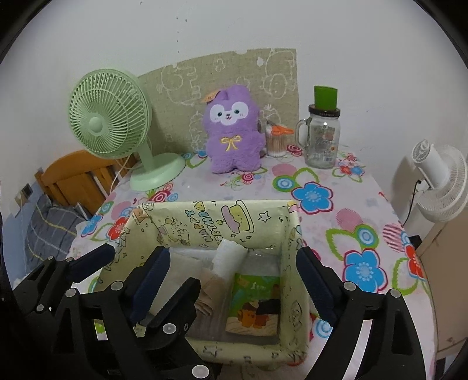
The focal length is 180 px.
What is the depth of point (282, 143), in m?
0.431
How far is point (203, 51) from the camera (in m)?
0.349
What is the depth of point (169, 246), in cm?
26.4
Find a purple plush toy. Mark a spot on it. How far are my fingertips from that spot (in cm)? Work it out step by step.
Where the fingertips would meet: at (234, 249), depth: about 12.9 cm
Purple plush toy: at (234, 144), depth: about 38.6 cm
Forward = object depth - fingertip depth = 38.6 - 12.9 = 25.7 cm
Right of the fingertips: about 0.4 cm
Down from the fingertips: about -16.0 cm
Distance = sqrt(forward^2 + right^2 + down^2) = sqrt(25.7^2 + 0.4^2 + (-16.0)^2) = 30.3 cm
